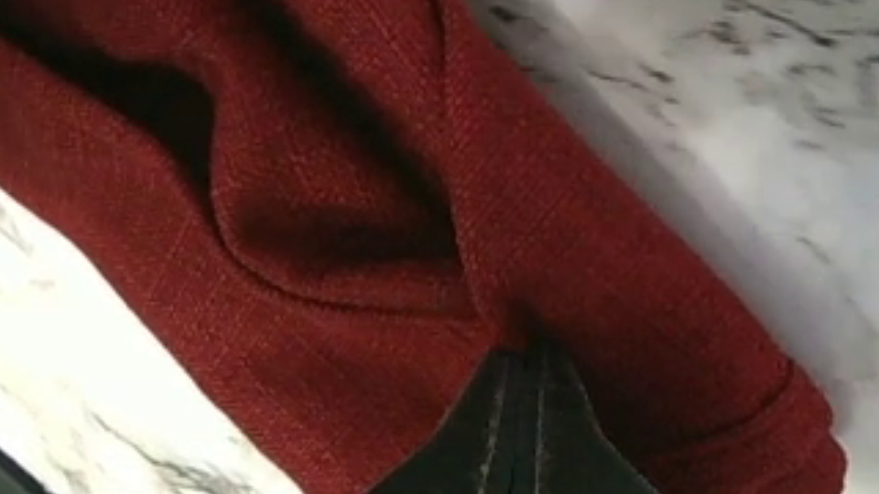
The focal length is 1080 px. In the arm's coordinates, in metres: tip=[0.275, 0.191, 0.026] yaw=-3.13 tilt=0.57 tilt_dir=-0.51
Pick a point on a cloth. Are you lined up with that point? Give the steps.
Cloth: at (210, 67)
Where the gripper would land: (577, 317)
Gap right in the picture ≈ -0.045 m
Gap up in the picture ≈ 0.039 m
Picture right, in the arm's axes = (cos(yaw), sin(yaw)) = (cos(-3.13), sin(-3.13)) = (-1.000, -0.012)
Picture up, in the arm's axes = (-sin(yaw), cos(yaw)) = (0.012, -1.000)
Move = gap right × picture right + gap up × picture up = -0.045 × (-1.000, -0.012) + 0.039 × (0.012, -1.000) = (0.045, -0.038) m
Goal = tip + move = (0.275, 0.191) + (0.045, -0.038) = (0.320, 0.153) m
Length of the move = √(0.045² + (-0.038)²) = 0.059 m
Lined up (within 0.02 m)? 0.059 ≥ 0.02, so no
